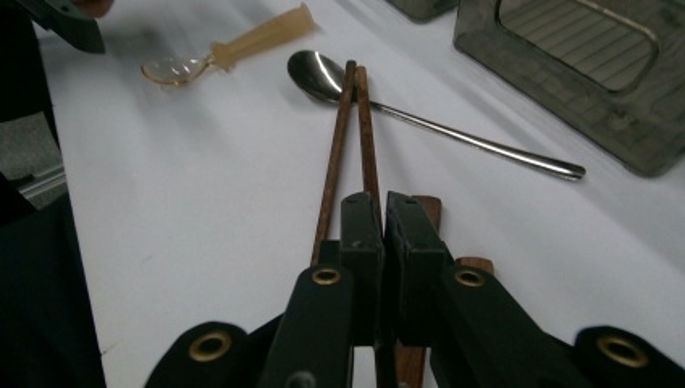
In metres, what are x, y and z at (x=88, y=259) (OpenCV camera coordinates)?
(-0.136, 0.035, 0.187)

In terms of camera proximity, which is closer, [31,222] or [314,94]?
[314,94]

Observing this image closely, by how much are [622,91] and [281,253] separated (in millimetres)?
179

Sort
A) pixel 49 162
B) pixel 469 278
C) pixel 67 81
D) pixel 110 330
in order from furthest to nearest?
pixel 49 162 → pixel 67 81 → pixel 110 330 → pixel 469 278

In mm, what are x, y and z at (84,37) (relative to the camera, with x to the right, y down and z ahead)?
(-120, -73, 162)

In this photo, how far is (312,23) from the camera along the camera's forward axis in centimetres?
27.3

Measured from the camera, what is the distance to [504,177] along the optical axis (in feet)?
0.607

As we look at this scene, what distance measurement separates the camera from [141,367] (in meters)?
0.153

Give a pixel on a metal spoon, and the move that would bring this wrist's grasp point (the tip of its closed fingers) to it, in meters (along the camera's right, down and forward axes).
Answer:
(319, 75), offset (-0.024, -0.083, 0.113)

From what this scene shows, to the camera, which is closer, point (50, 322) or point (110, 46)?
point (50, 322)

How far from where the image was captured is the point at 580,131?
194 mm

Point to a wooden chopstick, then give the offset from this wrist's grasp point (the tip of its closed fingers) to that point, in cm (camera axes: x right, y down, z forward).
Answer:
(367, 128), offset (0.6, -4.4, 9.2)

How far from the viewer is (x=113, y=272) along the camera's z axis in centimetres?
18.1

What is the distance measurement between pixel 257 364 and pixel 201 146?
0.624 feet

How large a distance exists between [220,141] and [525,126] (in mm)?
185

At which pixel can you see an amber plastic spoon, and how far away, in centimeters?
[225,47], 25.9 centimeters

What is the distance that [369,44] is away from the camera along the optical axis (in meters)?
0.261

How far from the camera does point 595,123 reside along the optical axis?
182mm

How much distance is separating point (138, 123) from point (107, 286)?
118mm

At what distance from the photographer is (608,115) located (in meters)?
0.174
